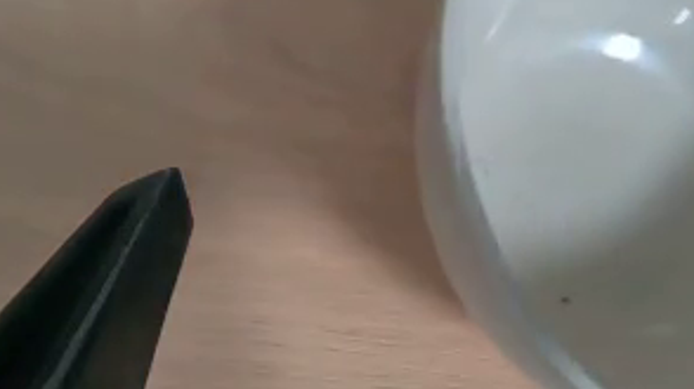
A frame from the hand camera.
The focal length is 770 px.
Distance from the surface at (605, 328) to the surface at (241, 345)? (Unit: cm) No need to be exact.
9 cm

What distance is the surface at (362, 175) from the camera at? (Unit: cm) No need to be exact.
18 cm

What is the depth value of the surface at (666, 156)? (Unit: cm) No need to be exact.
20 cm

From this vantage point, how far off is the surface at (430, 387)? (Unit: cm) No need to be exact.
18 cm

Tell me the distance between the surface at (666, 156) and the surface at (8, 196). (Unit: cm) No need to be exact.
16 cm

